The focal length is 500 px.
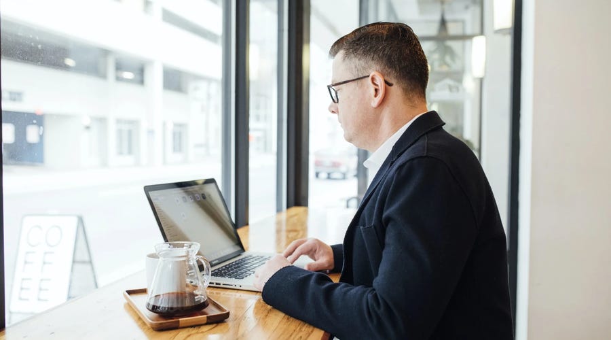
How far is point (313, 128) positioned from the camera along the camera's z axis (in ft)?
11.9

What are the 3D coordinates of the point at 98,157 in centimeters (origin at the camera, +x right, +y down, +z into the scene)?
(-65, -4, 158)

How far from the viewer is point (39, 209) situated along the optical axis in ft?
4.46

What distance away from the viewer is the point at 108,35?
1.59 meters

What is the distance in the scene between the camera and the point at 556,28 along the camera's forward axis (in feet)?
7.74

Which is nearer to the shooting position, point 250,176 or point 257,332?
point 257,332

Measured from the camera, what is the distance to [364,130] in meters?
1.28

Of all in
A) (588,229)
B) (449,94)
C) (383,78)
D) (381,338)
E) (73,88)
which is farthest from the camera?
(449,94)

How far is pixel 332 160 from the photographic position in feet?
12.2

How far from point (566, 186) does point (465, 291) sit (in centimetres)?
165

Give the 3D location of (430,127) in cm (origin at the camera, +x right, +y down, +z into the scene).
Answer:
(28, -10, 113)

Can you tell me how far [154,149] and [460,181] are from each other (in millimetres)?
1252

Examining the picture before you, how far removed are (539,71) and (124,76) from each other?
1.87 meters

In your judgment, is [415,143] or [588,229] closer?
[415,143]

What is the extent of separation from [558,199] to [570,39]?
2.48ft

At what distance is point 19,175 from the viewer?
127 centimetres

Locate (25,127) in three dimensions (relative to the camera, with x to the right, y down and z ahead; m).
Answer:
(-0.72, -0.11, 1.29)

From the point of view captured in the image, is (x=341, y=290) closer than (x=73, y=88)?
Yes

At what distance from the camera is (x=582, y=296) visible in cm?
242

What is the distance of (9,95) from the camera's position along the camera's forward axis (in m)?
1.22

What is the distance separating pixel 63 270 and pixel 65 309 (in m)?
0.40

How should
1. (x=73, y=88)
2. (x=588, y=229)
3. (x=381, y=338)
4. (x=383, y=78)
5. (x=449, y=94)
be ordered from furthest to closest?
(x=449, y=94)
(x=588, y=229)
(x=73, y=88)
(x=383, y=78)
(x=381, y=338)

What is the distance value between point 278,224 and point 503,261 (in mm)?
1607
